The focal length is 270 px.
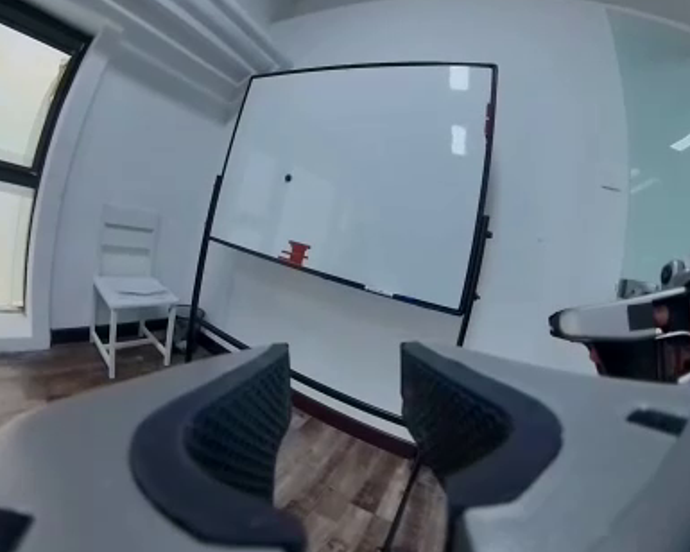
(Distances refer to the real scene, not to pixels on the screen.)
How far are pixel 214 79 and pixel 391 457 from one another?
2586 mm

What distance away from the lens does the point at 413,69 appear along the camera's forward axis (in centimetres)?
86.1

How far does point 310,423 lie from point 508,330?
42.35 inches

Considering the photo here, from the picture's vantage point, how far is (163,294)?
142.4 centimetres

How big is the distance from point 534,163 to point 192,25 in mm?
2078

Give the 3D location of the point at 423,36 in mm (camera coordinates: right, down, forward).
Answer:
(453, -1322, 1120)

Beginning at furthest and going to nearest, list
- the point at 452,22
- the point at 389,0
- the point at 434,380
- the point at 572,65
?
the point at 389,0, the point at 452,22, the point at 572,65, the point at 434,380

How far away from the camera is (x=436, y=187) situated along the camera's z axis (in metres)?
0.871

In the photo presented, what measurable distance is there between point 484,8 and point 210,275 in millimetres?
2418

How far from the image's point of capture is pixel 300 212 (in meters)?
1.081

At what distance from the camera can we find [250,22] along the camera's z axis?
3.466ft

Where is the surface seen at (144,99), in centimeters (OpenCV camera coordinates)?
(-122.8, -98.9, 118.6)

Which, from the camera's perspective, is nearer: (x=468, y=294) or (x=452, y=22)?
(x=468, y=294)

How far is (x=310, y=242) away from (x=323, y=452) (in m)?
0.992

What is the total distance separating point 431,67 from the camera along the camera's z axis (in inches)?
32.79

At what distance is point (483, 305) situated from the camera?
1.123m

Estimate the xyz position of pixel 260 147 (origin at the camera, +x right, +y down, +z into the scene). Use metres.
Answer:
(-0.406, -0.594, 1.158)

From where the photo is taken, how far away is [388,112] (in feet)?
2.997

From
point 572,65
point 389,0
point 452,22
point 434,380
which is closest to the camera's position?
point 434,380

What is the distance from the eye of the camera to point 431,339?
1209mm

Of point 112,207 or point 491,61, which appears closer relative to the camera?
point 491,61

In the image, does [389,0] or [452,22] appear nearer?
[452,22]

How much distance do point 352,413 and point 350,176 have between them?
1164mm
